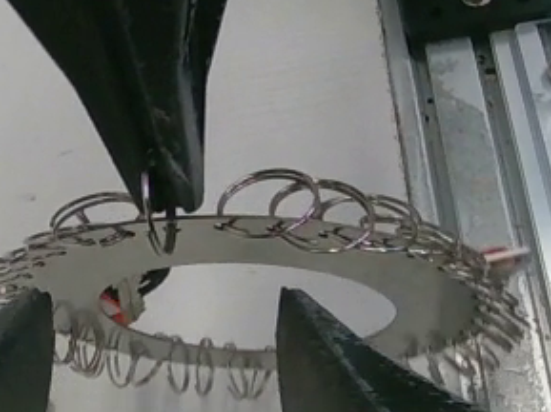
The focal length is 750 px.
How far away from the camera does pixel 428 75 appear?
0.385 meters

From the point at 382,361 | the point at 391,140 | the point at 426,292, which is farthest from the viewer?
the point at 391,140

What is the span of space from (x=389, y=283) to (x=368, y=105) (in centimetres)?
19.2

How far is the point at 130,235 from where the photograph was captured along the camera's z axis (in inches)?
6.74

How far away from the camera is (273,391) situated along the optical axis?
31.9 cm

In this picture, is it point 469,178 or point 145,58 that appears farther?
point 469,178

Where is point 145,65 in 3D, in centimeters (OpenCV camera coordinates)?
(-2.3, -2.5, 13.0)

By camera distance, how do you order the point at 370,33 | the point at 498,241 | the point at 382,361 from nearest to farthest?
1. the point at 382,361
2. the point at 498,241
3. the point at 370,33

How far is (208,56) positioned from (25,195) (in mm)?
247

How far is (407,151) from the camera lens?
362 mm

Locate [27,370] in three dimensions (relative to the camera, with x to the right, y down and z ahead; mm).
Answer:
(-39, 26, 114)

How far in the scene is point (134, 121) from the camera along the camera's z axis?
0.141m

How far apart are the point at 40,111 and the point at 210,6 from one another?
268mm

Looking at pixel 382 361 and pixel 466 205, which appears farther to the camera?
pixel 466 205

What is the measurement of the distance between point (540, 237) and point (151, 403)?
18.2cm

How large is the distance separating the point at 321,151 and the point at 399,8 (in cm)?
9.3

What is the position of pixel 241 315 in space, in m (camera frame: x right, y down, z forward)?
(-0.016, 0.049, 0.335)

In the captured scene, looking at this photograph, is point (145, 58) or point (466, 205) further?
point (466, 205)

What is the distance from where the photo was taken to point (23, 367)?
11.3cm

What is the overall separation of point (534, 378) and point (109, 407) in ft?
0.580

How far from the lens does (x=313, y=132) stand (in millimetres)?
370

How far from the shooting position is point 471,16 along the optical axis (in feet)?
1.239

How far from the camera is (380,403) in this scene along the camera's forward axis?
0.091 meters
